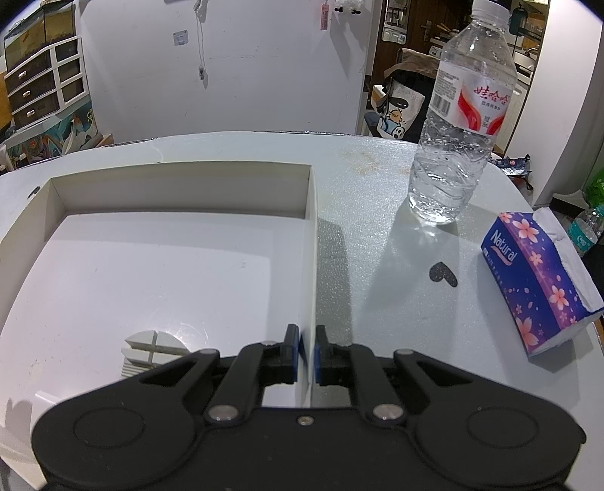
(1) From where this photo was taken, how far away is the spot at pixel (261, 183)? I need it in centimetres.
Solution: The camera is 23.3cm from the spot at pixel (261, 183).
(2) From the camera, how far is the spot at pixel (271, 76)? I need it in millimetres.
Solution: 832mm or so.
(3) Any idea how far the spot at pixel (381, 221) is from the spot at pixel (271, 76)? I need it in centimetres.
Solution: Somewhere around 86.5cm.
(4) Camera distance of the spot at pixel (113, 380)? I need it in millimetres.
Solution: Roughly 145mm from the viewpoint.
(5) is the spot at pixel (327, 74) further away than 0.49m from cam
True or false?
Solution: true
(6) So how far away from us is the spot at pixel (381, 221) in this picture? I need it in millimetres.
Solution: Somewhere near 258mm.
